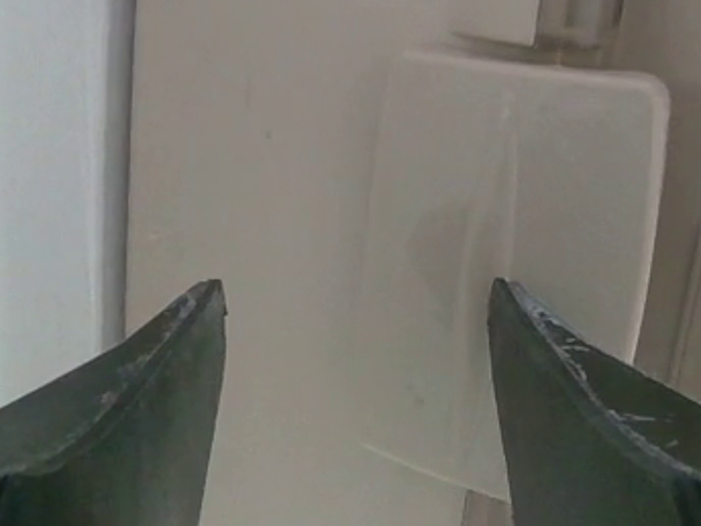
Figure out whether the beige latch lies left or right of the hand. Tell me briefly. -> Relative to my fingers, the beige latch is on my right.
